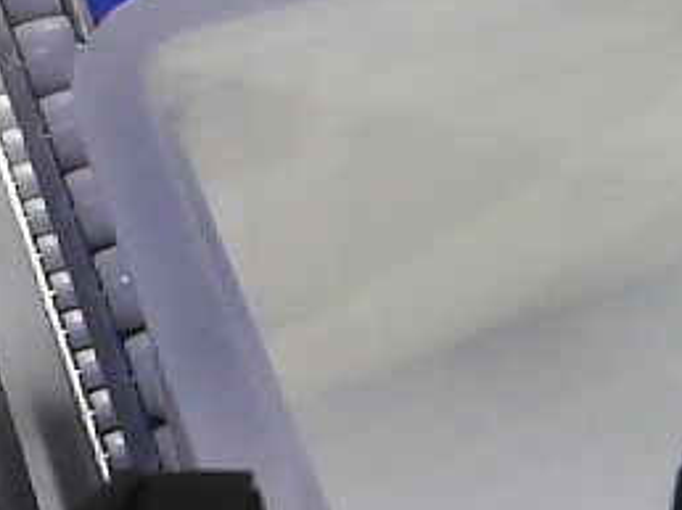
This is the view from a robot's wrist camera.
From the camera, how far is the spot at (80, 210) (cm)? 46.3 centimeters
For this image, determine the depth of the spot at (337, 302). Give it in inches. 15.4 inches
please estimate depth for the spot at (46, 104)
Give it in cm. 51.5 centimeters
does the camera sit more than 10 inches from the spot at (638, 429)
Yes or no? yes
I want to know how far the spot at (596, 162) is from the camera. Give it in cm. 38.1 centimeters
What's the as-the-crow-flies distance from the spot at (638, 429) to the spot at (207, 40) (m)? 0.241 meters
